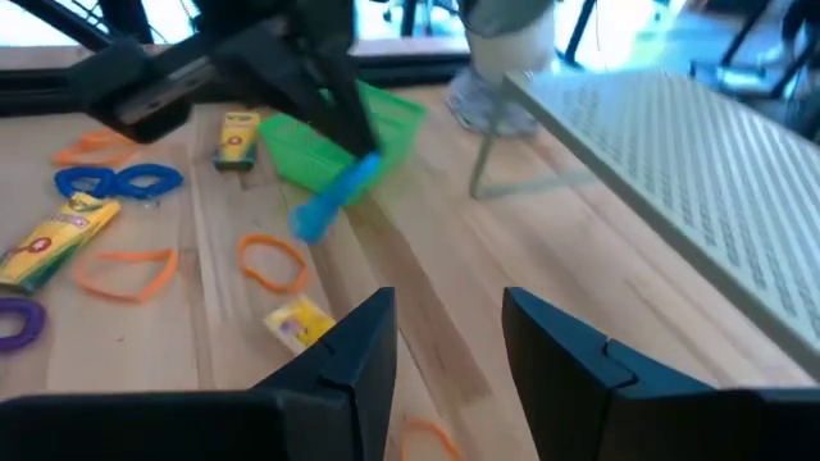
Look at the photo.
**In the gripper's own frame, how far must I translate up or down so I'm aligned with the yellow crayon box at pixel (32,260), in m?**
0.072 m down

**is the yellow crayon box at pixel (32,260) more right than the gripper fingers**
no

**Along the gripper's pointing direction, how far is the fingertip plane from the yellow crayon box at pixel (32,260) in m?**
0.179 m

